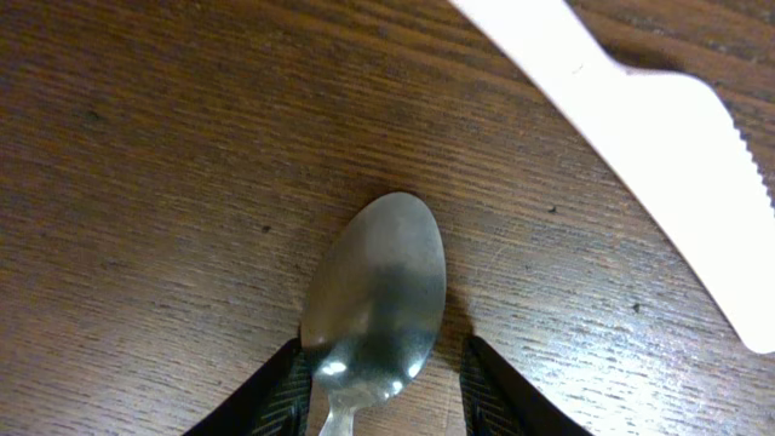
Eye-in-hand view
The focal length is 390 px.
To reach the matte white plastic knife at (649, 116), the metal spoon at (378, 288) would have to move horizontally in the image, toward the right.
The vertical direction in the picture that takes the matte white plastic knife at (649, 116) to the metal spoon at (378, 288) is down.
